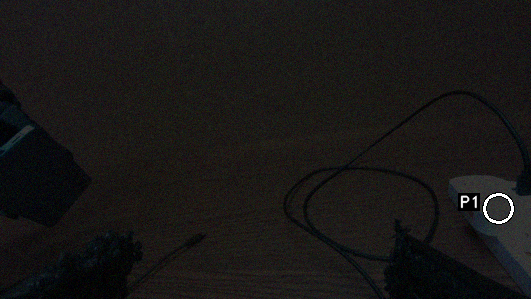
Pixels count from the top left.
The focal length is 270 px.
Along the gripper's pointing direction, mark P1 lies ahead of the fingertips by 141 millimetres.
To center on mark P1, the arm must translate right.
